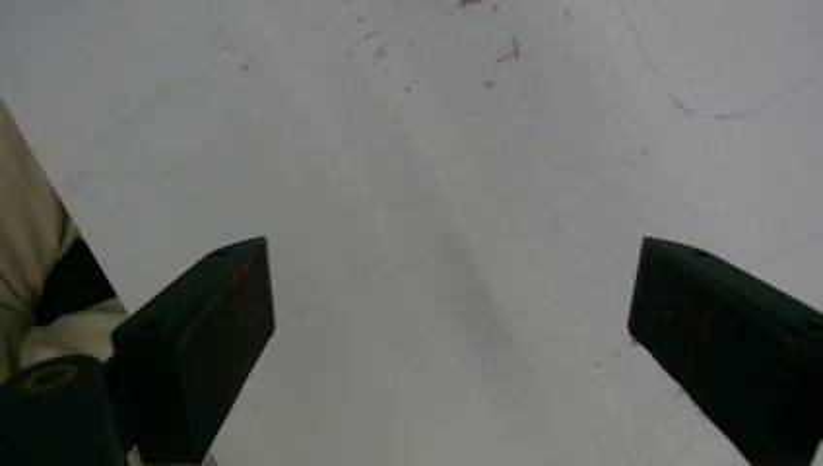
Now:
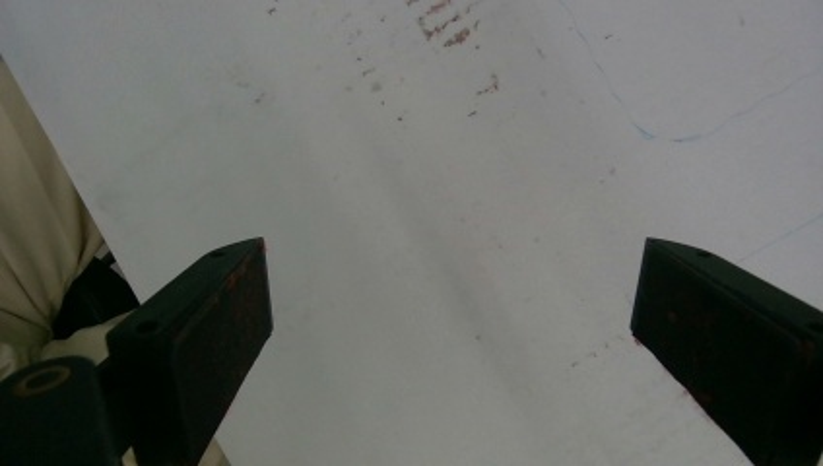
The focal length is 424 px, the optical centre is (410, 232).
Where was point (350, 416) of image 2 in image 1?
[350, 418]
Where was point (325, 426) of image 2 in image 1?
[323, 428]
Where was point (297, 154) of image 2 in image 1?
[291, 129]
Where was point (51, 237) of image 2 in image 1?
[27, 218]
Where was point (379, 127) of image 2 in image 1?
[383, 99]
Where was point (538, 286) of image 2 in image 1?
[559, 279]
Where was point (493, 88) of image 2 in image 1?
[514, 55]
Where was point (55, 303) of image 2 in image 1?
[36, 288]
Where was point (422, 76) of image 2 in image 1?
[432, 41]
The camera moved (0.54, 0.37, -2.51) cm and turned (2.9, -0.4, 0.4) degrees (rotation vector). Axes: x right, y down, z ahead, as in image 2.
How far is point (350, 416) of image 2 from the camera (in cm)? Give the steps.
Same point in image 1: (350, 418)
Lens distortion: small
With the camera's turn undone = (350, 418) rotated by (-2.9, 0.4, -0.4) degrees = (353, 444)
Disparity in y = 444 − 416 = 28 px
Pixels from centre = 444 − 232 = 212 px
Depth = (focal length × move down − pixels from centre × move ahead) / disparity = (424 × 0.37 − 212 × (-2.51)) / 28 = (156.88 − (-532.12)) / 28 = 689 / 28 = 24.6 cm
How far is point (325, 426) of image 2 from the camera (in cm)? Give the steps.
Same point in image 1: (323, 428)
Lens distortion: small
With the camera's turn undone = (323, 428) rotated by (-2.9, 0.4, -0.4) degrees = (325, 455)
Disparity in y = 455 − 426 = 29 px
Pixels from centre = 455 − 232 = 223 px
Depth = (focal length × move down − pixels from centre × move ahead) / disparity = (424 × 0.37 − 223 × (-2.51)) / 29 = (156.88 − (-559.73)) / 29 = 716.61 / 29 = 24.7 cm
